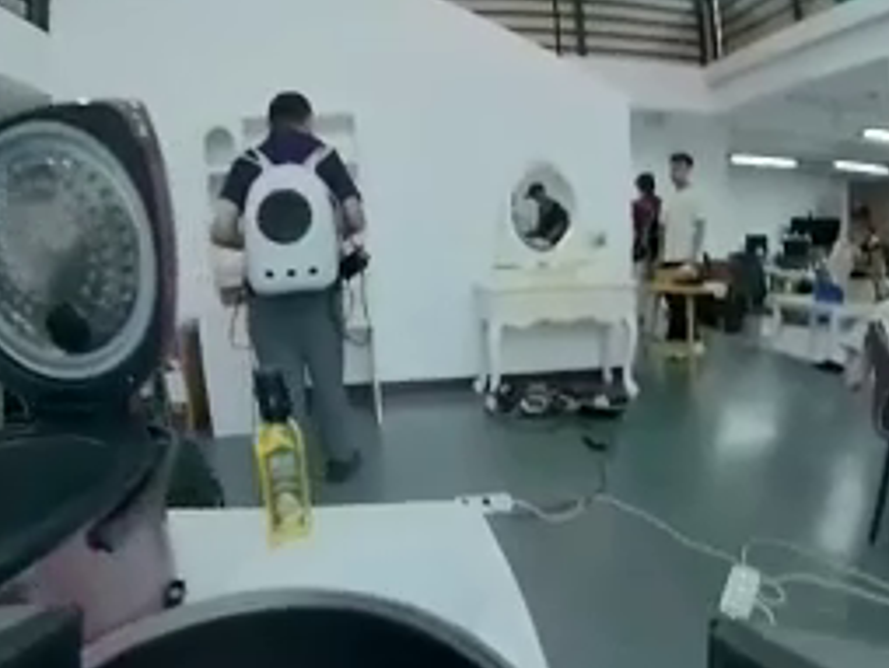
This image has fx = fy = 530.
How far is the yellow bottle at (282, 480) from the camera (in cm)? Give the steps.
True span: about 19.2 cm
Edges: (272, 370), (289, 541)
Apparent span = sqrt((289 - 272)^2 + (541 - 370)^2) = 172 px
Depth = focal length * true span / apparent span = 530 * 19.2 / 172 = 59.2 cm
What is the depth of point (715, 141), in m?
5.853
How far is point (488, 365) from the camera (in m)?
3.370
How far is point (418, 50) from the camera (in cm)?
312.8
